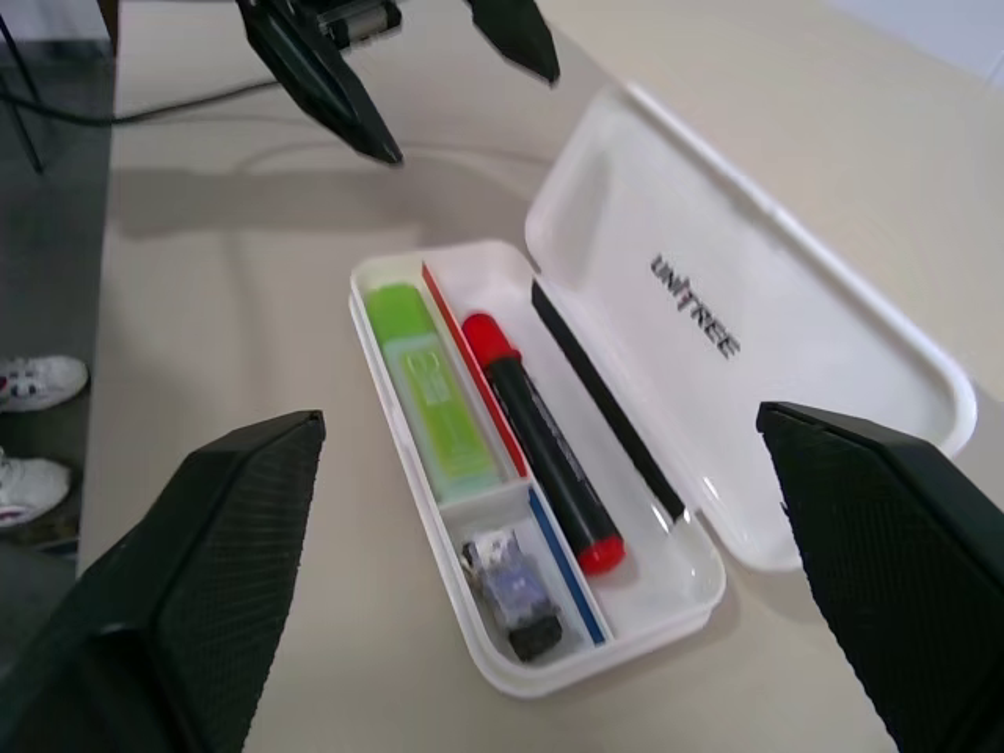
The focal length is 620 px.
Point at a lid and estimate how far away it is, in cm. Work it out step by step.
Location: (753, 320)
Edge pixels: (639, 429), (813, 235)
Size in the image = √((813 - 639)² + (429 - 235)²) = 261 px
Real size ≈ 9.8 cm
Depth = focal length · real size / size in the image = 620 · 9.8 / 261 = 23.3 cm
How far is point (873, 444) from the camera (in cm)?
7.5
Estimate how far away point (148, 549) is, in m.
0.06
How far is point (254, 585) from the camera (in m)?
0.07
